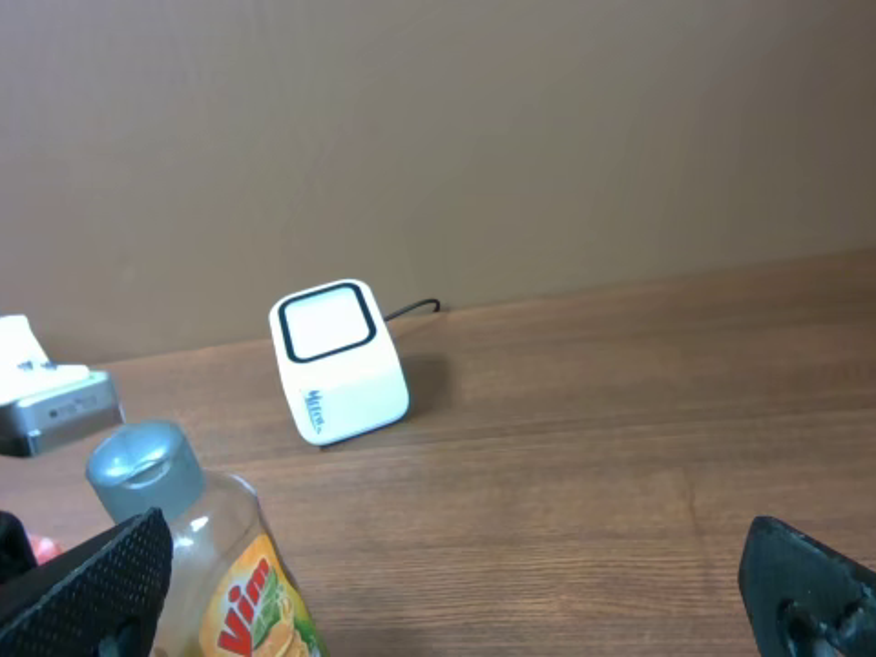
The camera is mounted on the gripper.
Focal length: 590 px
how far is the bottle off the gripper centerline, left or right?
Approximately 79 mm left.
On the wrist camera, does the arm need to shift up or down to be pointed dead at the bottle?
Shift down, then it points at the bottle.
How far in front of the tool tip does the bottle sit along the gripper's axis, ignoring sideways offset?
74 mm.
